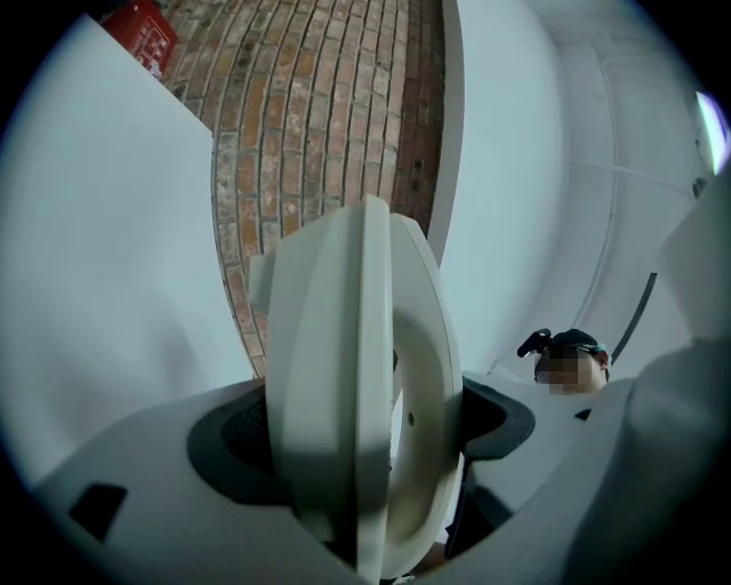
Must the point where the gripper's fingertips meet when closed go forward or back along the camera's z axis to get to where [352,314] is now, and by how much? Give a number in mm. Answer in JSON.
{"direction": "back", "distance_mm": 50}

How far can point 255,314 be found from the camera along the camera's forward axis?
0.496 metres

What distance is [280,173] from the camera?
1.187ft

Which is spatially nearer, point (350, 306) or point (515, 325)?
point (350, 306)

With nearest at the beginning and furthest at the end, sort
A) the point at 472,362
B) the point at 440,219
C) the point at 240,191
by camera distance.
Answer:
the point at 240,191, the point at 440,219, the point at 472,362

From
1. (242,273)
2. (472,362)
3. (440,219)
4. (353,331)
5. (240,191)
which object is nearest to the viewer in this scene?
(353,331)

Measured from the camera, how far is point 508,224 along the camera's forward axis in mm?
608

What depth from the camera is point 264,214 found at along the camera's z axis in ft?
1.283

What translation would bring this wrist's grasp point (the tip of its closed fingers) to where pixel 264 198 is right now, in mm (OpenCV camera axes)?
(-268, -292, 264)

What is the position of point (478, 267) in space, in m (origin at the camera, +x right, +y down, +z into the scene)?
(0.462, -0.096, 0.635)

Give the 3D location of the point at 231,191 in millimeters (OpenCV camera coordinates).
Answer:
(-336, -250, 329)

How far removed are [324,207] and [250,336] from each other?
0.487 metres

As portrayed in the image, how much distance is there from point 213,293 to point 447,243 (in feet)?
2.260

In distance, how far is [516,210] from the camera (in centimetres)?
59.5

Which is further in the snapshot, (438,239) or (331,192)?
(438,239)

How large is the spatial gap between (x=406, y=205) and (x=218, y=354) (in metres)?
0.728

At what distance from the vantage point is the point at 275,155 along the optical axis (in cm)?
33.7

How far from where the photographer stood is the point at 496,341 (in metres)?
1.203

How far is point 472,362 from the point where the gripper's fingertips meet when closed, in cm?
142.1

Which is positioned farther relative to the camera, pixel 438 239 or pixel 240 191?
pixel 438 239

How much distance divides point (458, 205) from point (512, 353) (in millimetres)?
1870

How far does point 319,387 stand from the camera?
0.056 metres

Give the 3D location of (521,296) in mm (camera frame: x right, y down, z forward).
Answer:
(1174, 41, 1041)

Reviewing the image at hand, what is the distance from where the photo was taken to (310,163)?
14.96 inches

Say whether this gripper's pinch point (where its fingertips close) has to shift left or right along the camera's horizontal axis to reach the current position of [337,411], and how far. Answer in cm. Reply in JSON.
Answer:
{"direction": "left", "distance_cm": 1.8}

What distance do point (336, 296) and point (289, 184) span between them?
1.527ft

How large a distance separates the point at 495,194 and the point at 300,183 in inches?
26.07
